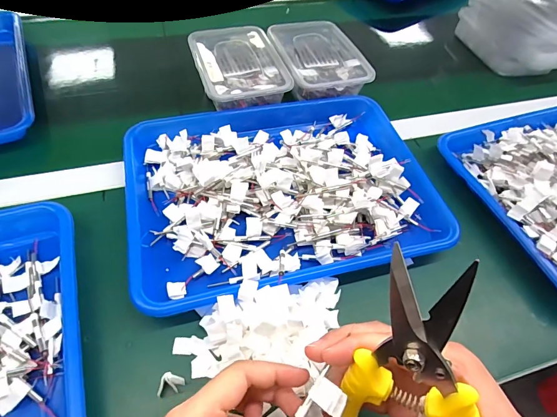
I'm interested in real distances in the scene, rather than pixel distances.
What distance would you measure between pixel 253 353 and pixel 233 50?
0.404 m

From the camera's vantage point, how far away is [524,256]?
1.238 feet

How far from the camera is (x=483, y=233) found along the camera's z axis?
0.403 metres

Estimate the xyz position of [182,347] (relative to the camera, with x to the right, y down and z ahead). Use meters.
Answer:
(-0.084, 0.121, 0.305)

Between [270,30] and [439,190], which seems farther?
[270,30]

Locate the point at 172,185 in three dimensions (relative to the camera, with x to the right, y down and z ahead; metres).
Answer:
(-0.118, -0.026, 0.393)

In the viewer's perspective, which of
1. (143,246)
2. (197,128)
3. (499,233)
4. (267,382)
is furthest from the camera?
(197,128)

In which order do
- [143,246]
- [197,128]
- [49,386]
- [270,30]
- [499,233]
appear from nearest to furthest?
1. [49,386]
2. [143,246]
3. [499,233]
4. [197,128]
5. [270,30]

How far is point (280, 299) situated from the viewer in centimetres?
31.4

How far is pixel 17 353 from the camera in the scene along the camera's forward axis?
277 millimetres

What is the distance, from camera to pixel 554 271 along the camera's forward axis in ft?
1.141

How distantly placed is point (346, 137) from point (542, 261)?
249mm

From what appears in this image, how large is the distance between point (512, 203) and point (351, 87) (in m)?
0.251

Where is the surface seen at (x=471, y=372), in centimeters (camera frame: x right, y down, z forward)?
(11.0, 9.4, 20.1)

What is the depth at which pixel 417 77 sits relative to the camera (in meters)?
0.778

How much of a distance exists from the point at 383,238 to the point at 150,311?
23.7cm

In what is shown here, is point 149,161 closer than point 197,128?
Yes

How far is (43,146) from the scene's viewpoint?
508mm

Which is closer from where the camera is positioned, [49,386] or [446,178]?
[49,386]

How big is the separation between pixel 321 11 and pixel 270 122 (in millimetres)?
488

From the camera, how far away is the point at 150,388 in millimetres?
289

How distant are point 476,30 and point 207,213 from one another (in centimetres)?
60.8

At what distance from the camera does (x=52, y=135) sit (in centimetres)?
50.8
